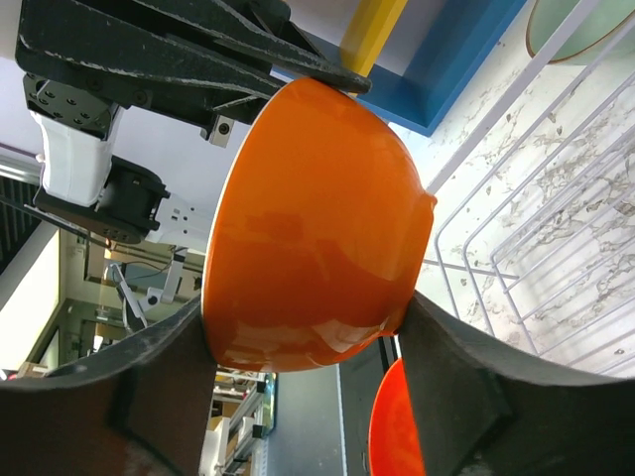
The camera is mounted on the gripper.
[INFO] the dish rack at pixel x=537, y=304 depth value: 12.9 in.
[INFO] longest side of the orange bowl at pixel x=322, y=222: 3.5 in.
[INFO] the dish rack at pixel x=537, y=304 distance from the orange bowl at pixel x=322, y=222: 11.7 in.
